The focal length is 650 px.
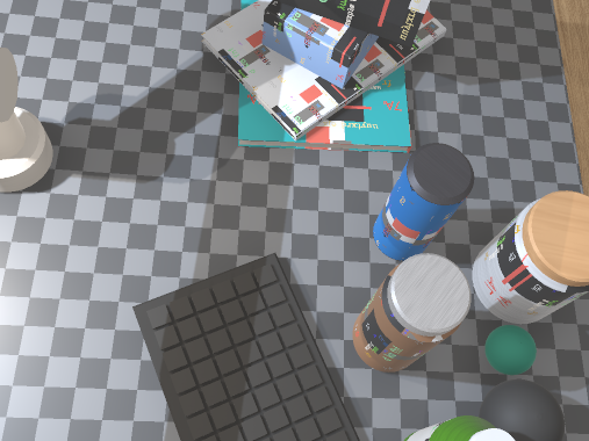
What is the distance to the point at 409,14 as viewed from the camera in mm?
567

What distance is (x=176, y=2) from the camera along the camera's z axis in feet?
2.266

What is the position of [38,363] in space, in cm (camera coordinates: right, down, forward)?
(-20.7, 11.7, 53.6)

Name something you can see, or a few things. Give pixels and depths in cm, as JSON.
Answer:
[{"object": "ball", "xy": [510, 349], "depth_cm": 53.4}, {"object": "jar", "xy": [547, 257], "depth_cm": 47.9}]

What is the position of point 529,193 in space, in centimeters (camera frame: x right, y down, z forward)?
(23.5, -2.7, 64.1)

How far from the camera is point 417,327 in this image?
428 mm

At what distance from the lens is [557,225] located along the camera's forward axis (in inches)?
19.28

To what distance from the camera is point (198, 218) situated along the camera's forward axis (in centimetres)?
59.8

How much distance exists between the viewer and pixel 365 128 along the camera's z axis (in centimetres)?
63.7

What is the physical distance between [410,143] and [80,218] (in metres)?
0.317

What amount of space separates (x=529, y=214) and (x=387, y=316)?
0.146m

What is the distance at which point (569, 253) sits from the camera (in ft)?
1.579

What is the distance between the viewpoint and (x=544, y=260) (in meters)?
0.478
